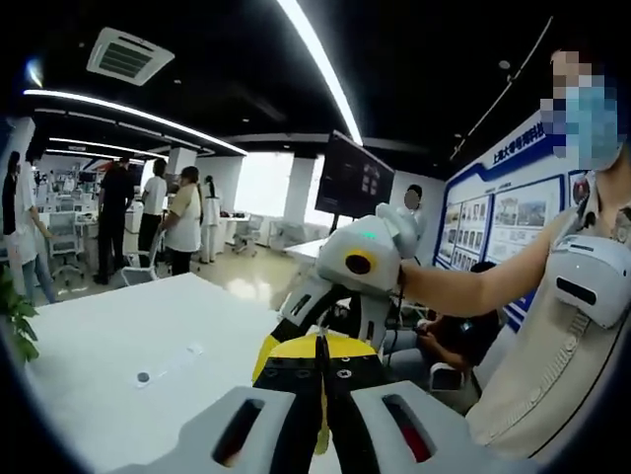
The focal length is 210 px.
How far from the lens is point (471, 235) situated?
238.9cm

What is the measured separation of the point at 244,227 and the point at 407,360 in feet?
14.784

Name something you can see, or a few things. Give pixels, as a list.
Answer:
- worktop (147,337)

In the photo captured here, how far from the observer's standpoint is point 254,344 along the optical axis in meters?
0.679

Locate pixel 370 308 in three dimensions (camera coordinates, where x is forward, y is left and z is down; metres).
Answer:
(0.192, -0.050, 0.070)

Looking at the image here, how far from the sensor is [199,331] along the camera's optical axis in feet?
2.131

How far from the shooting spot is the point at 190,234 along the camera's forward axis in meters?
1.792

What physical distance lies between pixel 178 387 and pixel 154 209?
227.1 cm

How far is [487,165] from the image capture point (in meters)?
2.000

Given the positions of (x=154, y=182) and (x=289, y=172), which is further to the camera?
(x=289, y=172)

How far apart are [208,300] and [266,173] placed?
4935 mm

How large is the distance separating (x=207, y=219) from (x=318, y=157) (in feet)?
10.336

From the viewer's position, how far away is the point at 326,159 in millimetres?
805

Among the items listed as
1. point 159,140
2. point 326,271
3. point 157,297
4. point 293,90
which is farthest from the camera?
point 159,140

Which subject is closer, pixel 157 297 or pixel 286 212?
pixel 157 297

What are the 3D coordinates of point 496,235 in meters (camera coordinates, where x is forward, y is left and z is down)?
(1.685, -1.949, -0.014)

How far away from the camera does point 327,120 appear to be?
335.3 cm

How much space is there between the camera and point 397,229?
18.1 centimetres
